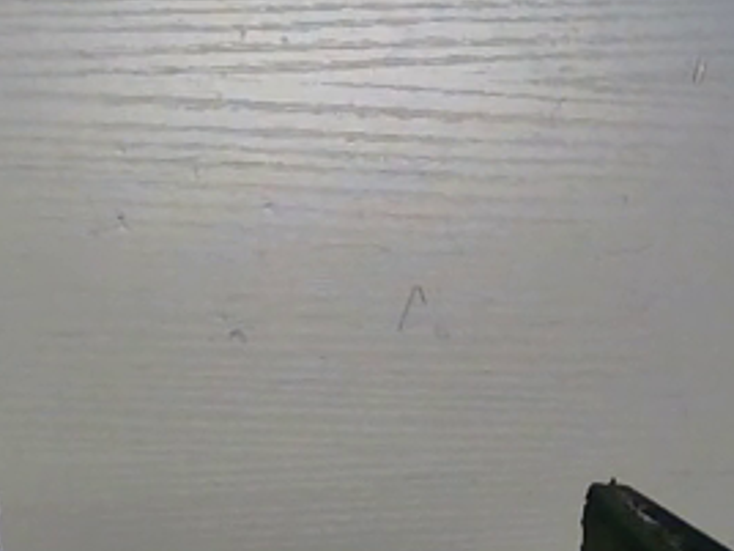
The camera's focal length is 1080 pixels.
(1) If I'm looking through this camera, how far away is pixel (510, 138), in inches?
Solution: approx. 11.5 inches
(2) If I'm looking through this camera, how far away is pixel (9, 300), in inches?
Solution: approx. 10.9 inches
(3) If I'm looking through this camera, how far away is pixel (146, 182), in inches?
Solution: approx. 11.1 inches
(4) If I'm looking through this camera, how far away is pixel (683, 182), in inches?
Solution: approx. 11.7 inches
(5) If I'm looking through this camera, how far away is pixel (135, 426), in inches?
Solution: approx. 11.0 inches
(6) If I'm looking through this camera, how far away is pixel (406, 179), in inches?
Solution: approx. 11.4 inches
